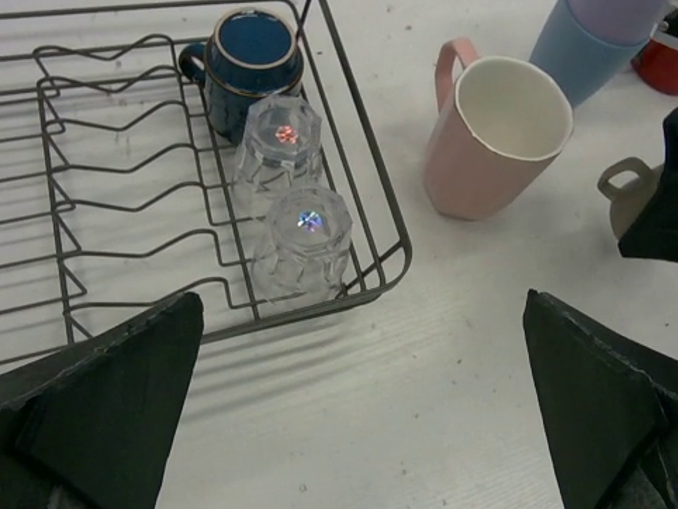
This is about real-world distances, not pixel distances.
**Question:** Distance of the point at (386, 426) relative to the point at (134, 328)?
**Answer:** 27.4 cm

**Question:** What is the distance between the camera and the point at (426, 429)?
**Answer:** 36.7 cm

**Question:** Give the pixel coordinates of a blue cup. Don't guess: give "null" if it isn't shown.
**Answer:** (251, 54)

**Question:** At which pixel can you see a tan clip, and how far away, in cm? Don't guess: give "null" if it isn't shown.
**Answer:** null

